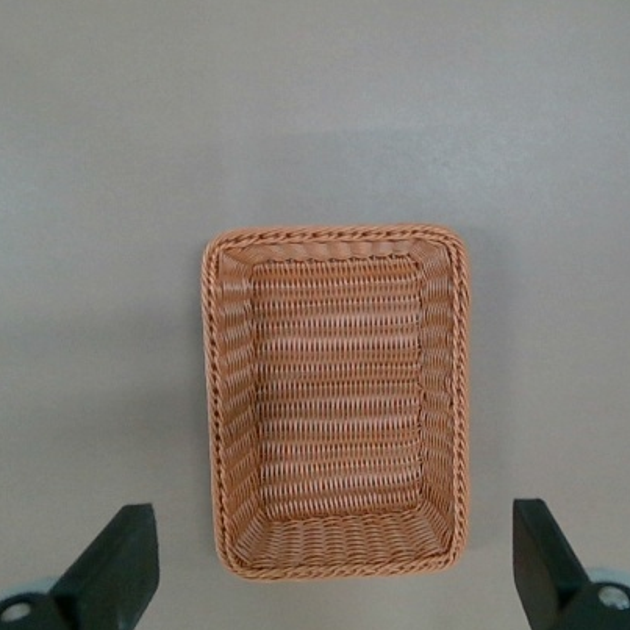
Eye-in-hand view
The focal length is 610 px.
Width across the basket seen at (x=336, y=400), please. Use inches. 9.6 in
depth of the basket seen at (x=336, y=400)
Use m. 0.627 m
